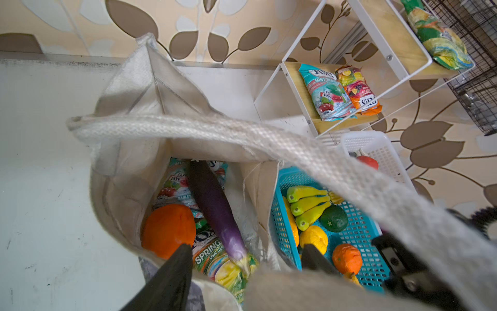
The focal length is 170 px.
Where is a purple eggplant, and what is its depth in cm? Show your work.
Location: (206, 189)
Endpoints: (209, 224), (231, 211)
Apparent size = sqrt((231 - 209)**2 + (224 - 211)**2) = 26 px
Physical size ~ 4.1 cm
Depth = focal length * physical size / apparent size = 170 * 4.1 / 26 = 26.8 cm
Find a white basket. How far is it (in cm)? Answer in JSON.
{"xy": [370, 140], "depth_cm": 63.0}
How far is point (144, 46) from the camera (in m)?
0.140
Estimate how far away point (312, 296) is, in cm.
6.1
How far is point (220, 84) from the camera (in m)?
0.544
